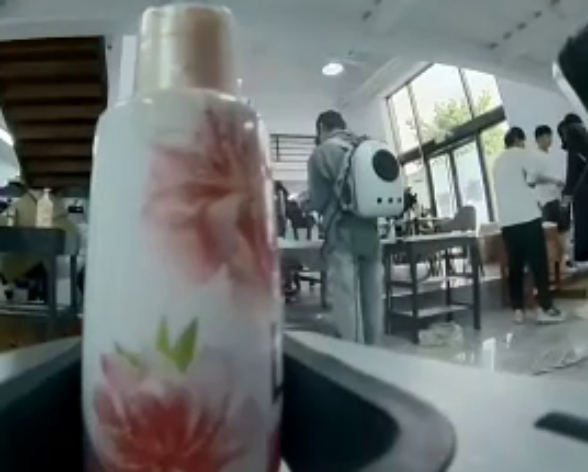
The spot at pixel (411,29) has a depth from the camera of 137.6 inches.
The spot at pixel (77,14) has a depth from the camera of 83.7 inches.
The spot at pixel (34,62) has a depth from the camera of 94.1 inches.
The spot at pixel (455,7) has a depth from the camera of 125.9 inches.
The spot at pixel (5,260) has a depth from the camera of 68.0 inches.
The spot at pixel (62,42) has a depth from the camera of 95.4 inches.
